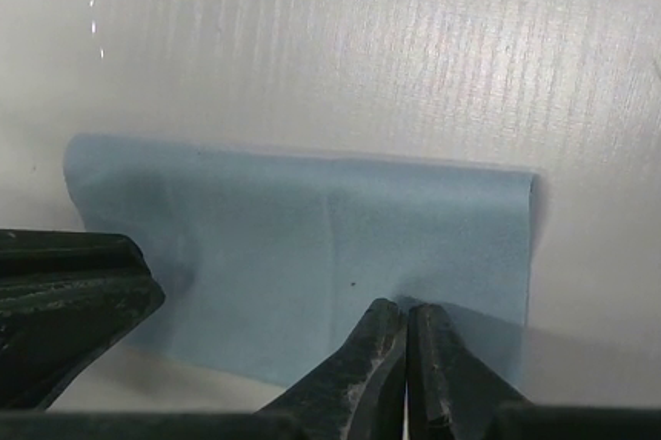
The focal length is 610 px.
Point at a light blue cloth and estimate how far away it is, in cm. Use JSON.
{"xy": [269, 248], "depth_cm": 16.6}
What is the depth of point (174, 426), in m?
0.033
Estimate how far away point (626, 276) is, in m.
0.136
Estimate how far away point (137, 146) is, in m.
0.177
